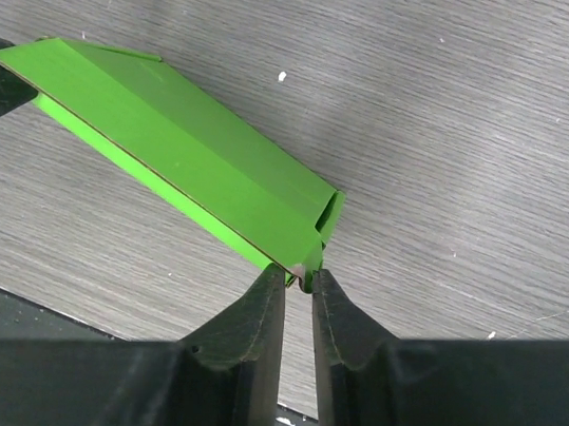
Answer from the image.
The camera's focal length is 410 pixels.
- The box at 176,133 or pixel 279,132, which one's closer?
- The box at 176,133
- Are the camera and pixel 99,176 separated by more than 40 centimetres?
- No
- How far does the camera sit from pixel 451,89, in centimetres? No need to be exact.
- 21 centimetres
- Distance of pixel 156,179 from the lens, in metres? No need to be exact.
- 0.14 metres
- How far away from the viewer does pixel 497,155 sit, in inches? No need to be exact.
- 8 inches
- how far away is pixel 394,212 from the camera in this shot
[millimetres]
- 223 millimetres
